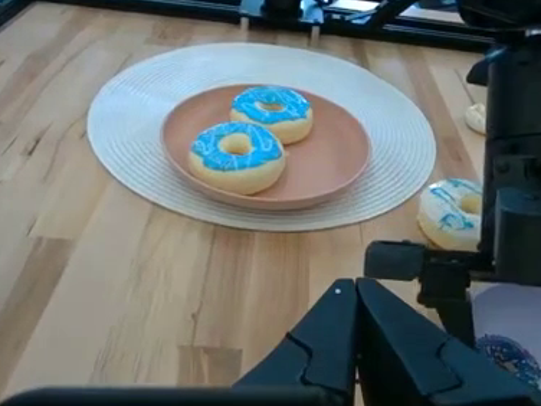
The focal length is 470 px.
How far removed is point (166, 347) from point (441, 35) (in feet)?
2.151

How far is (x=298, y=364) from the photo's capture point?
0.064m

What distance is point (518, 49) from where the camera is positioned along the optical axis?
0.772 ft

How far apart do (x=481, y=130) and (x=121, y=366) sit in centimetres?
45.5

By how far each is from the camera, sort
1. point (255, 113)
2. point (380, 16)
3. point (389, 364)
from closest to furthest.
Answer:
1. point (389, 364)
2. point (255, 113)
3. point (380, 16)

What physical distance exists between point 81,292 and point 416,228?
0.879ft

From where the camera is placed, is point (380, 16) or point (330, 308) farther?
point (380, 16)

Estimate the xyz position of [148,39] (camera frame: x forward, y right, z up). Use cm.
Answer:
(65.8, -16.3, 22.1)

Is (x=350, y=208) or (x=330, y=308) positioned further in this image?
(x=350, y=208)

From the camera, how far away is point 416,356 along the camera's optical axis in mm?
65

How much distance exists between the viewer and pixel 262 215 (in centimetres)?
39.5

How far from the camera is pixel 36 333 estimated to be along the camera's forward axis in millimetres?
301

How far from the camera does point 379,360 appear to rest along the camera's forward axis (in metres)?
0.077

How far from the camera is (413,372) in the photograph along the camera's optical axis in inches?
2.42

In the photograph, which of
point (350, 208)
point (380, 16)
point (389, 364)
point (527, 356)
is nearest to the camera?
point (389, 364)

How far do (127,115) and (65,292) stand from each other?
229 millimetres

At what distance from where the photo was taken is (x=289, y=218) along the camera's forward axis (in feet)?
1.292

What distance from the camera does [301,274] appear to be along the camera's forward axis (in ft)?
1.146

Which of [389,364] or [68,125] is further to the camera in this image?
[68,125]

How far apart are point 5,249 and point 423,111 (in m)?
0.460

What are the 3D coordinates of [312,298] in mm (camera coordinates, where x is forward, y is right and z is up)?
(333, 31, -69)

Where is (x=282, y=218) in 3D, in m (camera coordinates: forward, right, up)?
(0.393, 0.011, -0.013)

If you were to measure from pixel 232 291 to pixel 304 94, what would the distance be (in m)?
0.260
